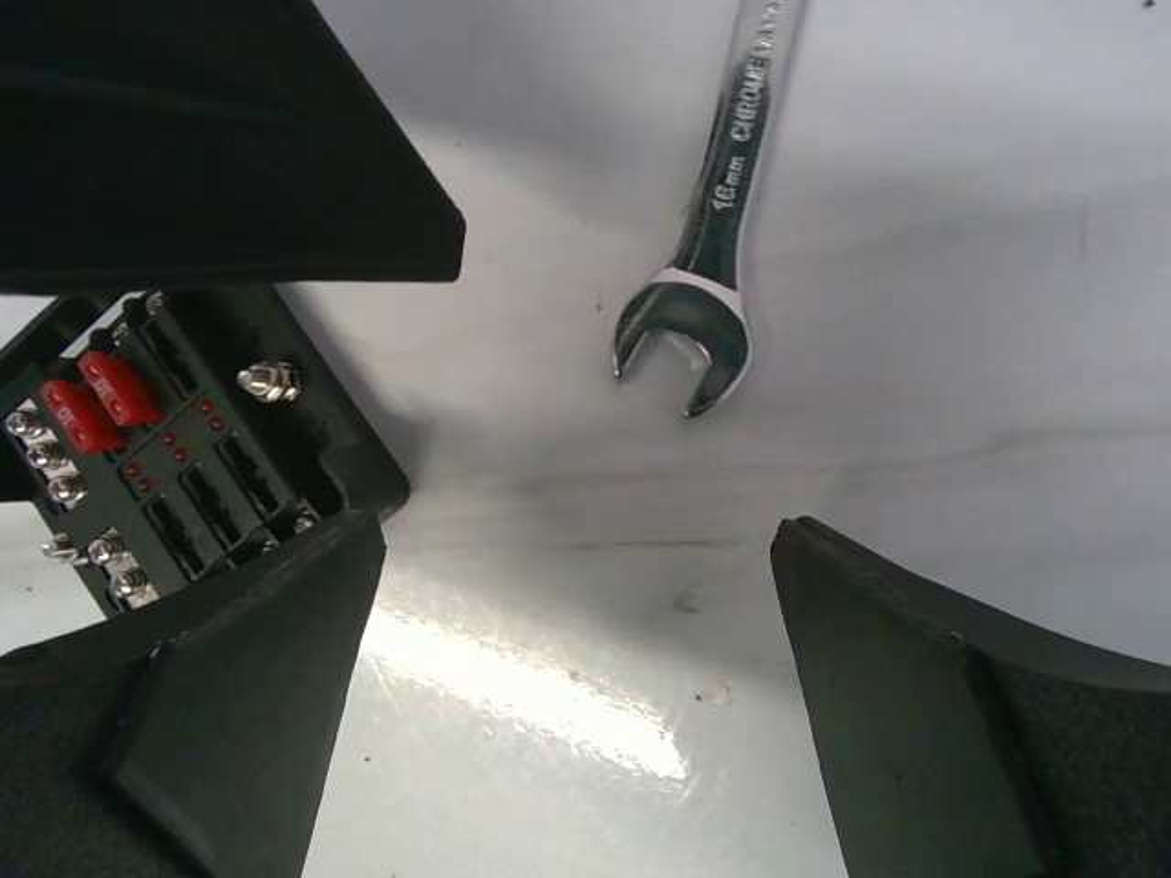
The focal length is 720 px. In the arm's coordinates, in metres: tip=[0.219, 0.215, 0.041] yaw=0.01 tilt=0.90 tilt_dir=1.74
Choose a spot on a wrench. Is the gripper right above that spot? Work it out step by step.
Wrench: pixel (692, 302)
Going straight down, the gripper lands at: (591, 517)
Error right in the image: about 0.025 m
Error up in the image: about 0.051 m
Image right, in the arm's axes = (cos(yaw), sin(yaw)) = (cos(0.01), sin(0.01)) = (1.000, 0.010)
Image up, in the arm's axes = (-sin(yaw), cos(yaw)) = (-0.010, 1.000)
Move = error right * image right + error up * image up = 0.025 * (1.000, 0.010) + 0.051 * (-0.010, 1.000) = (0.024, 0.051) m
Target = tip + move = (0.219, 0.215) + (0.024, 0.051) = (0.243, 0.266) m
Distance to move = sqrt(0.024^2 + 0.051^2) = 0.056 m
Lined up (within 0.02 m)? 0.056 >= 0.02, so no
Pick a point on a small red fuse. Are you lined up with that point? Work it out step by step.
Small red fuse: pixel (119, 388)
Going straight down, the gripper lands at: (591, 517)
Error right in the image: about -0.107 m
Error up in the image: about 0.032 m
Image right, in the arm's axes = (cos(yaw), sin(yaw)) = (cos(0.01), sin(0.01)) = (1.000, 0.010)
Image up, in the arm's axes = (-sin(yaw), cos(yaw)) = (-0.010, 1.000)
Move = error right * image right + error up * image up = -0.107 * (1.000, 0.010) + 0.032 * (-0.010, 1.000) = (-0.107, 0.031) m
Target = tip + move = (0.219, 0.215) + (-0.107, 0.031) = (0.112, 0.246) m
Distance to move = sqrt((-0.107)^2 + 0.031^2) = 0.111 m
Lined up (within 0.02 m)? 0.111 >= 0.02, so no
